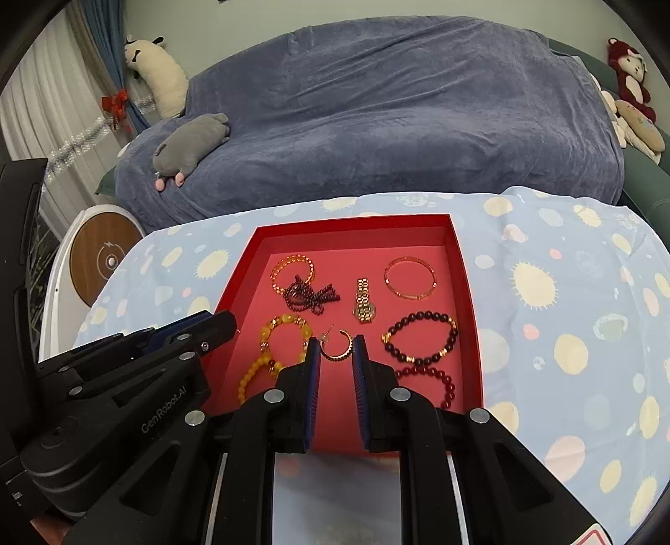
> Give me the depth of the gold watch @ (363,301). Measure in inches.
approximately 10.5 inches
> Range to the tray @ (352,222) (inches)?
approximately 11.7 inches
> Find the real distance, not the image one, between the spot at (262,284) and the gold watch @ (363,301). Measure in inches.
approximately 5.3 inches
> Report the depth value at the spot at (447,191). Measure in inches.
approximately 28.9 inches
> From where this photo was taken, how far away is the spot at (344,259) (inches)?
approximately 12.6 inches
> Is the spot at (141,218) or the spot at (193,392) the nearer one?
the spot at (193,392)
> Compute the depth difference, the spot at (173,125) minus the spot at (431,331). Measure in inches.
approximately 31.9 inches
> How far does the spot at (262,284) lie from the point of view of this shot (inches)?
approximately 12.7 inches
